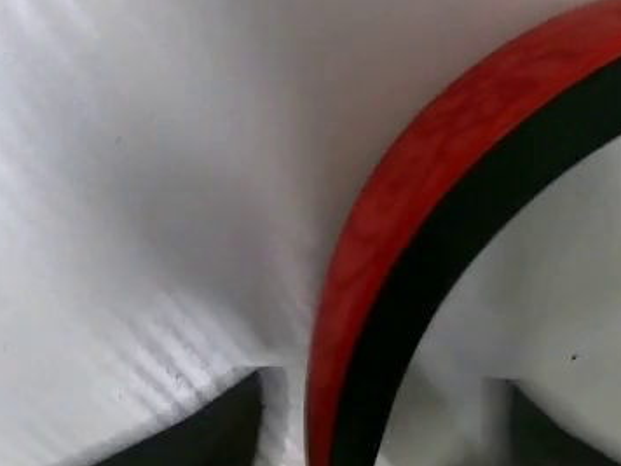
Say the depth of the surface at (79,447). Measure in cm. Estimated at 16.4 centimetres.
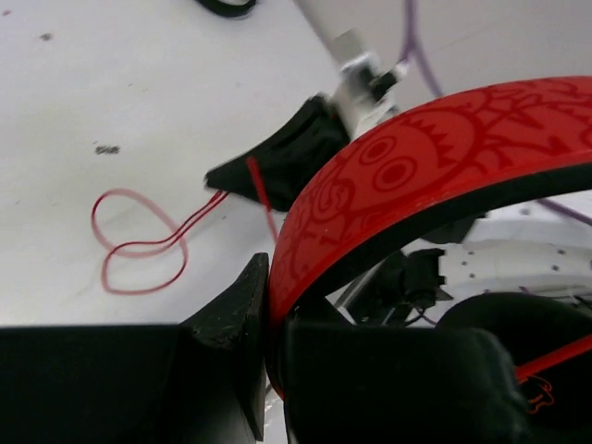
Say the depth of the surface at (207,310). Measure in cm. Estimated at 8.9 centimetres.
